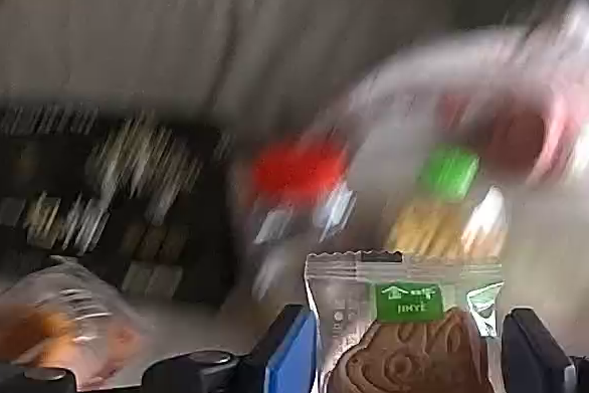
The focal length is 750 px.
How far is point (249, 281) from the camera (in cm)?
63.0
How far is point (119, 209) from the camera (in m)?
0.588
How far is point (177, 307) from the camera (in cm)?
58.4
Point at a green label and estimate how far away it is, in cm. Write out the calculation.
Pixel: (394, 300)
Opposite edges: (376, 302), (442, 302)
Span in pixels = 442 - 376 = 66 px
Real span ~ 1.4 cm
Distance from the camera = focal length * real span / span in pixels = 750 * 1.4 / 66 = 15.9 cm
